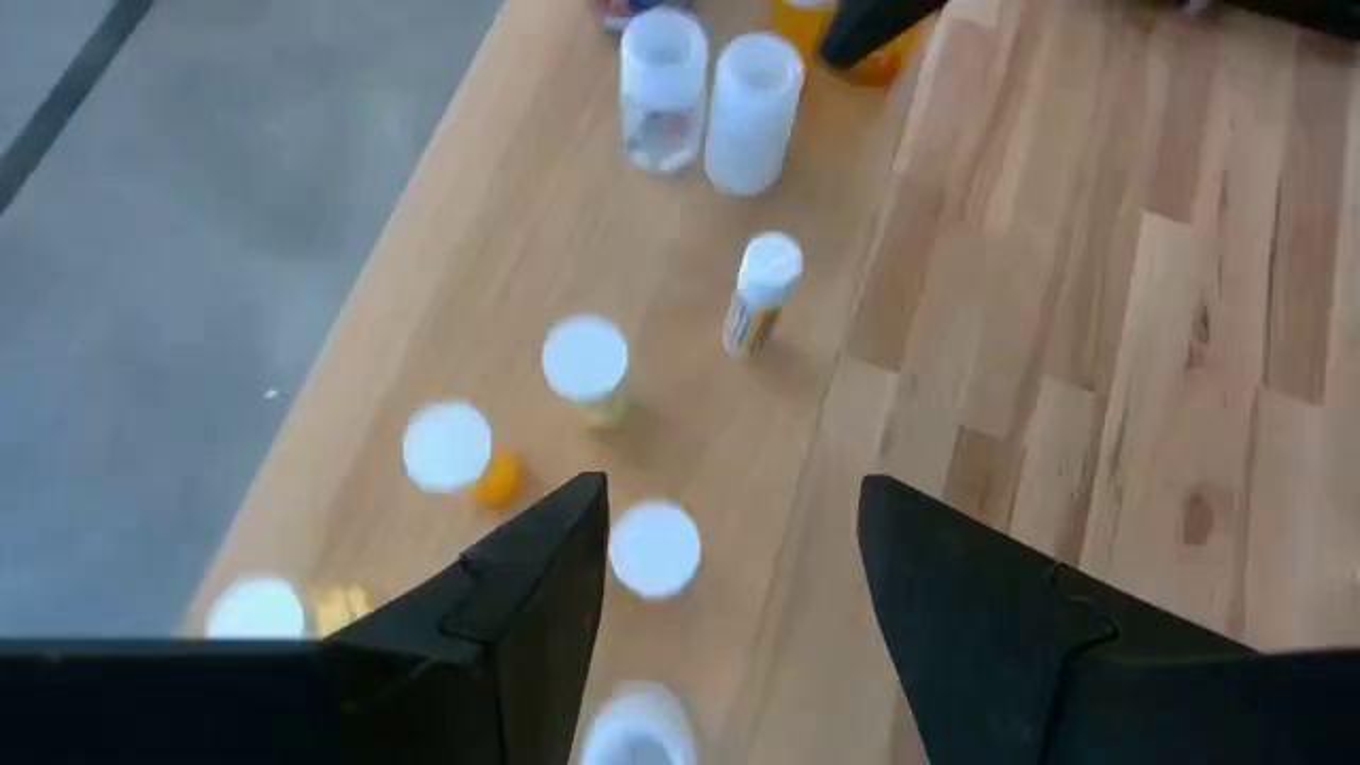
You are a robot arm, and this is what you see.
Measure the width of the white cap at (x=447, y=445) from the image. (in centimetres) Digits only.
2.6
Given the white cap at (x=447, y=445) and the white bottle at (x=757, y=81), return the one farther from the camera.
white bottle
